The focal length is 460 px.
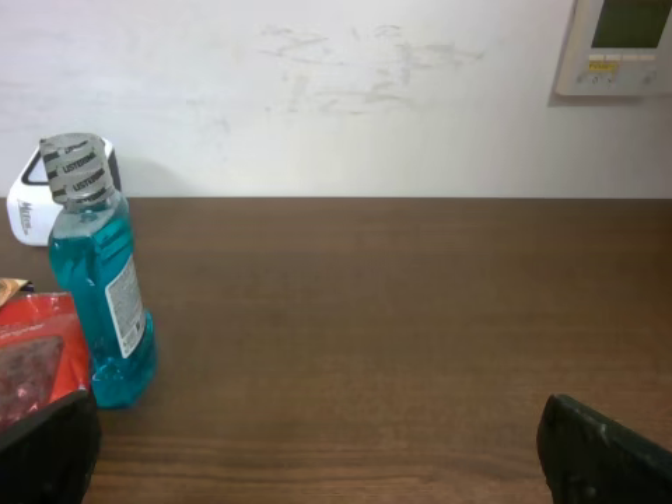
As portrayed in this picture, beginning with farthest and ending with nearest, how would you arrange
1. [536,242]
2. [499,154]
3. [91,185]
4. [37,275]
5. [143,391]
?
1. [499,154]
2. [536,242]
3. [37,275]
4. [143,391]
5. [91,185]

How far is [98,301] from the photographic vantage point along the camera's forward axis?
26.1 cm

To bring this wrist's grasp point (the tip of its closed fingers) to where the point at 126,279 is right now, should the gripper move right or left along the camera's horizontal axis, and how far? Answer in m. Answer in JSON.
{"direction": "left", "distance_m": 0.124}

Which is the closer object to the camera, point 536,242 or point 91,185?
point 91,185

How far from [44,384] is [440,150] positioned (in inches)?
20.51

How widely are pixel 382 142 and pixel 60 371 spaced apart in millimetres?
461

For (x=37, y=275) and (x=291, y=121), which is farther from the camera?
(x=291, y=121)

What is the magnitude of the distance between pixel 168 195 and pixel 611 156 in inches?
24.25

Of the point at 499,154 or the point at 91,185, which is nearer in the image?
the point at 91,185

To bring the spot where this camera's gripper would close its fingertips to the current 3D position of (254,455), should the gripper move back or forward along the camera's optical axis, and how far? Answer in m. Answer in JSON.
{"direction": "forward", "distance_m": 0.180}

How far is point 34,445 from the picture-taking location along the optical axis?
72mm

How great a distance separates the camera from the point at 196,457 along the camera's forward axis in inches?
10.72

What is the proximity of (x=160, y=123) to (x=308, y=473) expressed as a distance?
47.6 centimetres

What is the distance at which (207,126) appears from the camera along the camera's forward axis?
580 mm

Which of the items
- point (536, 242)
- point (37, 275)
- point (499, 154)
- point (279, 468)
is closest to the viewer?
point (279, 468)

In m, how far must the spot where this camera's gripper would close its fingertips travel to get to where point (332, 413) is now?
0.224

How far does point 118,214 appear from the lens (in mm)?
264

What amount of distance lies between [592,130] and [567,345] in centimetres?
37.2

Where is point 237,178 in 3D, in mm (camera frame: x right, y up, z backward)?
(-136, 101, -617)

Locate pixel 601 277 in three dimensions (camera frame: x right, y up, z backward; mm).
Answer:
(271, -26, -474)

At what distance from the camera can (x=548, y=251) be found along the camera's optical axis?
0.521 metres

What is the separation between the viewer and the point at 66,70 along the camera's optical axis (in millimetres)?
534

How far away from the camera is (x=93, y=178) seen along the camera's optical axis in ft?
0.808

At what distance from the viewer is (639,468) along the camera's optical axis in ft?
0.224

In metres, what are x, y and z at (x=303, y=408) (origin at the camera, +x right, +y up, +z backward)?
(-0.023, -0.106, -0.309)

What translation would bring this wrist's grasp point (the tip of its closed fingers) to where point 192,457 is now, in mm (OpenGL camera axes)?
(-83, -90, -177)

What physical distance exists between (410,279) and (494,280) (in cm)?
8.5
